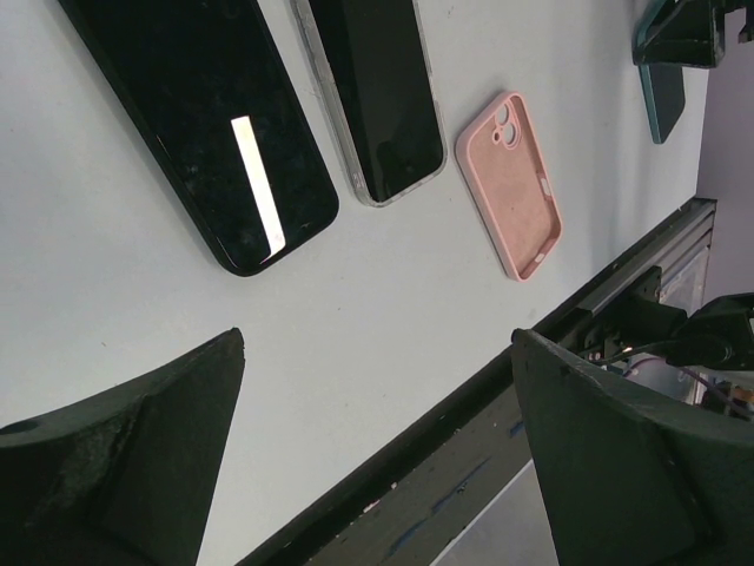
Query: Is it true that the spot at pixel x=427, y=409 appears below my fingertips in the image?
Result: Yes.
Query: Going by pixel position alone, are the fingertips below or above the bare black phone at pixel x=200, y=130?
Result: Below.
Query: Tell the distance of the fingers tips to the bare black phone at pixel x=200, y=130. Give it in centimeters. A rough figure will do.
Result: Approximately 13 cm.
